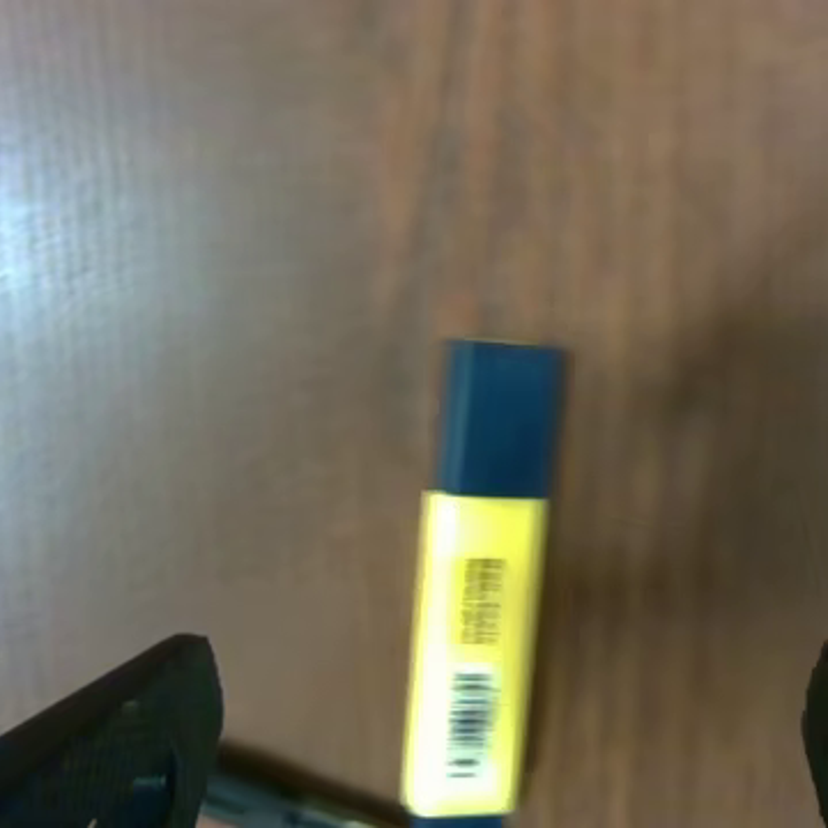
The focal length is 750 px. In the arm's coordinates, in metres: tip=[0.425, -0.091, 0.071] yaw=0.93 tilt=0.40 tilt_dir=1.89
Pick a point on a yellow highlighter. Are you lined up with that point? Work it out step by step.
Yellow highlighter: pixel (481, 622)
Going straight down, the gripper lands at: (429, 532)
Error right in the picture ≈ 0.011 m
Error up in the picture ≈ -0.020 m
Picture right, in the arm's axes = (cos(yaw), sin(yaw)) = (cos(0.93), sin(0.93)) = (0.598, 0.802)
Picture up, in the arm's axes = (-sin(yaw), cos(yaw)) = (-0.802, 0.598)
Move = error right × picture right + error up × picture up = 0.011 × (0.598, 0.802) + (-0.020) × (-0.802, 0.598) = (0.023, -0.003) m
Goal = tip + move = (0.425, -0.091) + (0.023, -0.003) = (0.448, -0.094) m
Length of the move = √(0.023² + (-0.003)²) = 0.023 m
Lined up (within 0.02 m)? 0.023 ≥ 0.02, so no
